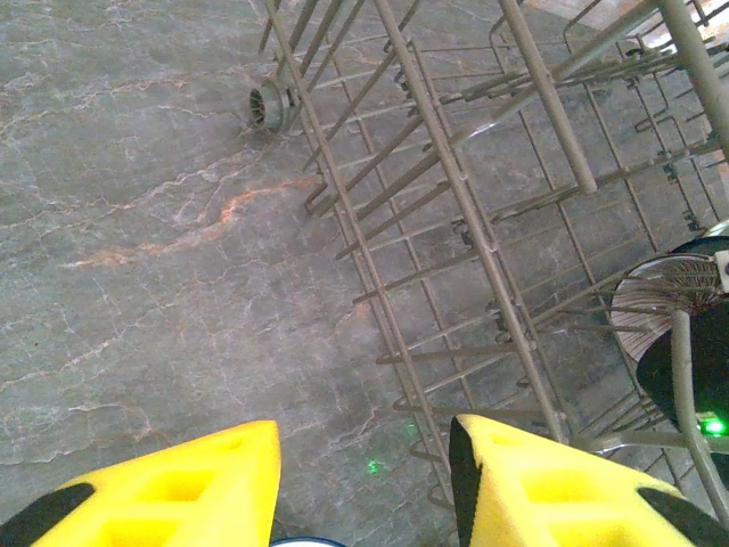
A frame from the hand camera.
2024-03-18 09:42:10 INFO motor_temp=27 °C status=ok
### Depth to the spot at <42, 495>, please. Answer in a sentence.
That's 22.1 centimetres.

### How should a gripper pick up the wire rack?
Grip one of its thicker bars and lift slowly, so the thin wires don't snag on anything.

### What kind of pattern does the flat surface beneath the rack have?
It has a grey marble-like pattern with pale and rusty-orange veins.

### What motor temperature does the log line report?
27 °C

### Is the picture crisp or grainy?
Somewhat grainy

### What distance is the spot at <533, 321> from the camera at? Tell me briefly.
Estimated at 38.9 centimetres.

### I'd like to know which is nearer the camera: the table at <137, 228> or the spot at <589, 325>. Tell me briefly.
the table at <137, 228>

